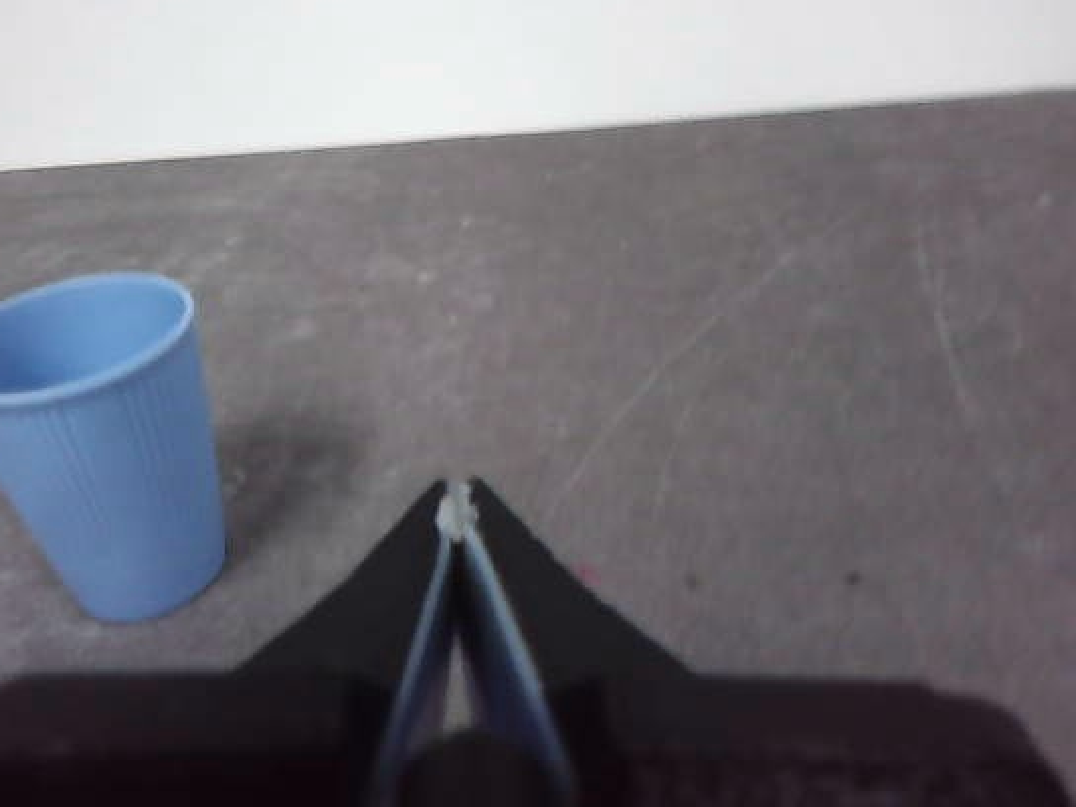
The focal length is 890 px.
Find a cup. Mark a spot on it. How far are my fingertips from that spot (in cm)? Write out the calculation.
Where the fingertips would meet: at (457, 501), depth ≈ 13.4 cm
Cup: at (88, 440), depth ≈ 25.9 cm
Ahead = object depth - fingertip depth = 25.9 - 13.4 = 12.5 cm
Right of the fingertips ≈ -10.7 cm
Down from the fingertips ≈ 0.6 cm
Total distance = √(ahead² + right² + down²) = √(12.5² + (-10.7)² + 0.6²) = 16.5 cm
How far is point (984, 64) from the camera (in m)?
0.69
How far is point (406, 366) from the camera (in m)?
0.45
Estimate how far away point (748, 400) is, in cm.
38.9
